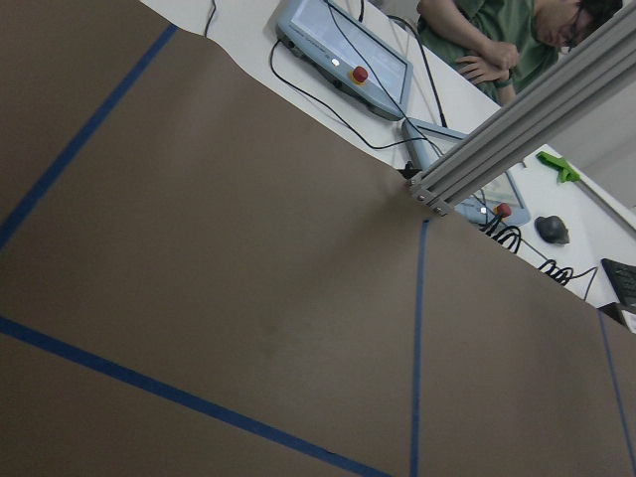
pixel 38,165 depth (from camera) ... 380 mm.
pixel 287,45 ↔ pixel 217,17 distance ... 135 mm.
pixel 217,17-pixel 82,160 closer to camera ... Pixel 82,160.
larger camera distance pixel 539,234 or pixel 569,397 ... Pixel 539,234.
